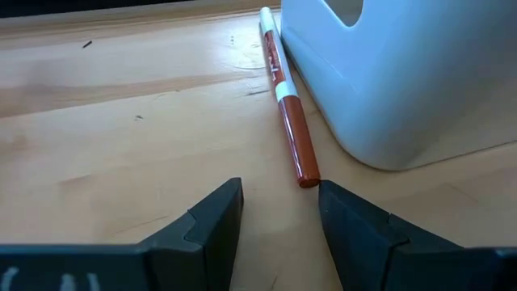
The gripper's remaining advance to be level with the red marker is 2.8 cm.
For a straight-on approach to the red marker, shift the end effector 0.3 cm right and 3.0 cm up.
